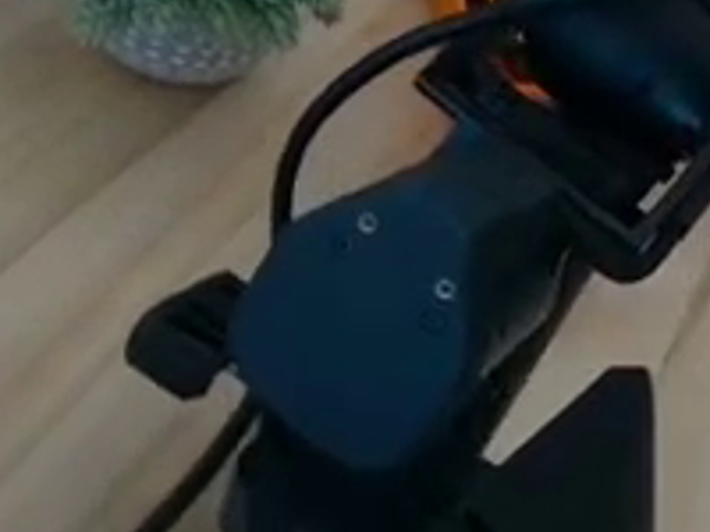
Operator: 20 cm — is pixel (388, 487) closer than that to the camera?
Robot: no
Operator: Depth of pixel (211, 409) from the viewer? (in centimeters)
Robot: approx. 49.4 cm
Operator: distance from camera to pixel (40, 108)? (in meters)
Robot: approx. 0.558 m
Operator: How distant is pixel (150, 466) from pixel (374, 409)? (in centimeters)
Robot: approx. 21.0 cm
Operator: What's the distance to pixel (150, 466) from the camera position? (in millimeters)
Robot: approx. 475 mm
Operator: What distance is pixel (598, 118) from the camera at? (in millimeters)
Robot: approx. 319 mm
